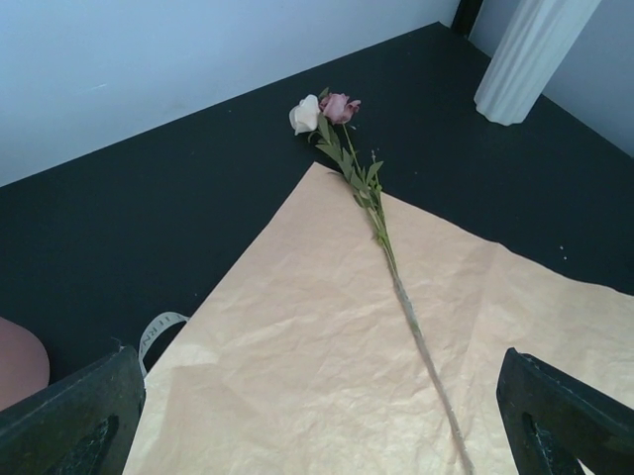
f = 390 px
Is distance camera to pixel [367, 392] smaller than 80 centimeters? yes
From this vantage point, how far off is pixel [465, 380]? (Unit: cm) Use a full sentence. The range from the camera to pixel [465, 380] is 36.7 centimeters.
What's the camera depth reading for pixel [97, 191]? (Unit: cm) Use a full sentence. Pixel [97, 191] appears at a camera distance of 46.1 centimeters.
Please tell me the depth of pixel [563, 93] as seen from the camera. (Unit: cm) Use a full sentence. Relative to the camera, pixel [563, 93] sits at a depth of 63.3 centimeters.
